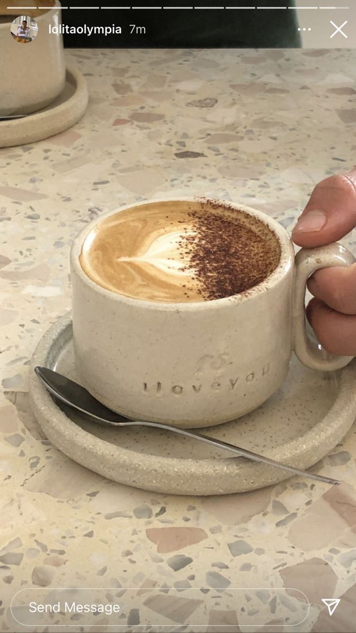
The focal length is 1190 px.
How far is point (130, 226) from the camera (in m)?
0.51
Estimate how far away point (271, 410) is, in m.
0.50
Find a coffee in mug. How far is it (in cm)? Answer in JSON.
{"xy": [191, 310], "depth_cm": 44.5}
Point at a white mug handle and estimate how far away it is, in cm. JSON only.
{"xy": [299, 285], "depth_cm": 47.8}
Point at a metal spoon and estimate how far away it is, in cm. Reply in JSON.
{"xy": [116, 420], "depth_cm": 48.1}
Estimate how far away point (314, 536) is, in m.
0.45
